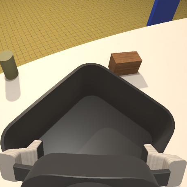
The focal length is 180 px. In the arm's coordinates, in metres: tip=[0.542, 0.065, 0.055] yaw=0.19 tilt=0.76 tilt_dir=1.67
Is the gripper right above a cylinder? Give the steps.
Cylinder: pixel (8, 64)
Going straight down, the gripper lands at: (87, 167)
Offset right in the picture ≈ -0.150 m
Offset up in the picture ≈ 0.150 m
Picture right, in the arm's axes = (cos(yaw), sin(yaw)) = (cos(0.19), sin(0.19)) = (0.982, 0.189)
Picture up, in the arm's axes = (-sin(yaw), cos(yaw)) = (-0.189, 0.982)
Move = offset right × picture right + offset up × picture up = -0.150 × (0.982, 0.189) + 0.150 × (-0.189, 0.982) = (-0.176, 0.119) m
New position = tip + move = (0.542, 0.065) + (-0.176, 0.119) = (0.366, 0.184) m
Length of the move = √((-0.176)² + 0.119²) = 0.212 m
Lined up (within 0.02 m)? 0.212 ≥ 0.02, so no
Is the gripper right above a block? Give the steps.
Block: pixel (125, 62)
Going straight down, the gripper lands at: (87, 167)
Offset right in the picture ≈ 0.059 m
Offset up in the picture ≈ 0.182 m
Picture right, in the arm's axes = (cos(yaw), sin(yaw)) = (cos(0.19), sin(0.19)) = (0.982, 0.189)
Picture up, in the arm's axes = (-sin(yaw), cos(yaw)) = (-0.189, 0.982)
Move = offset right × picture right + offset up × picture up = 0.059 × (0.982, 0.189) + 0.182 × (-0.189, 0.982) = (0.024, 0.190) m
New position = tip + move = (0.542, 0.065) + (0.024, 0.190) = (0.566, 0.255) m
Length of the move = √(0.024² + 0.190²) = 0.192 m
Lined up (within 0.02 m)? 0.192 ≥ 0.02, so no
